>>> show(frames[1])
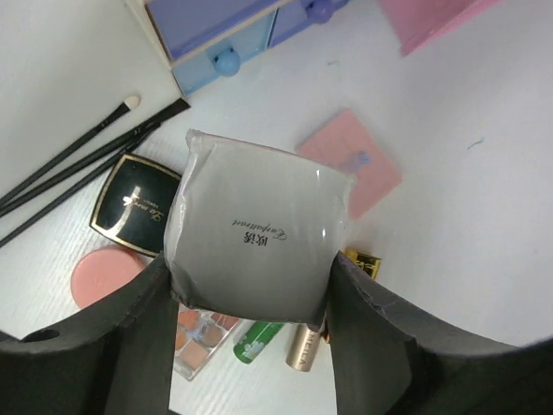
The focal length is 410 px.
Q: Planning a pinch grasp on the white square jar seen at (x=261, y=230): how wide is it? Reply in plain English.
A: Somewhere near 5.4 cm.
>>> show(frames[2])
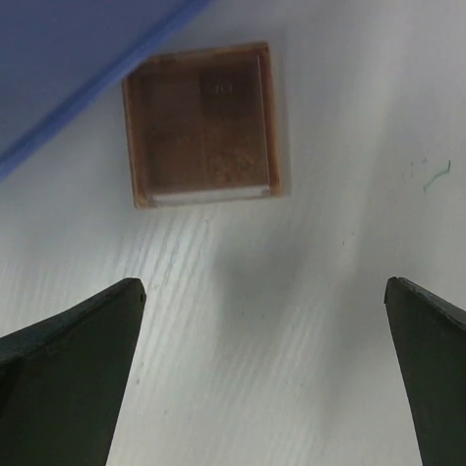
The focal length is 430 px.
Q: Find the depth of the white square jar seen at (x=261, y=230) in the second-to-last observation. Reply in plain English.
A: Roughly 12.4 cm from the viewpoint.
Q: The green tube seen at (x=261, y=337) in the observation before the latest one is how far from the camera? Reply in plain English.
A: About 30.9 cm.
